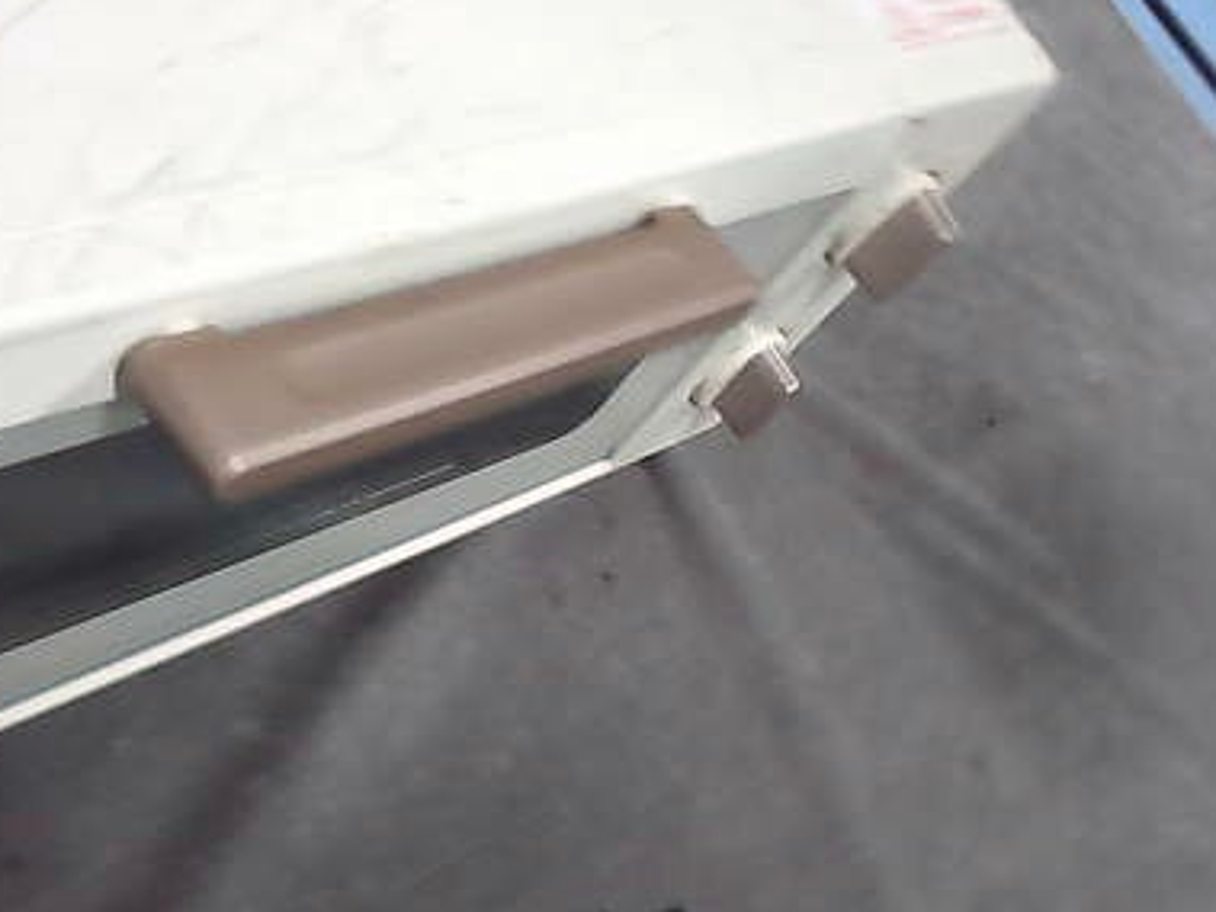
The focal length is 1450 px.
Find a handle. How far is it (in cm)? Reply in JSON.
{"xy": [274, 406], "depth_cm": 23.2}
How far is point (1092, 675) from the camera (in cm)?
61.9
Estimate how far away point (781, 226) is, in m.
0.369
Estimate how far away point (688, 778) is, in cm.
48.5
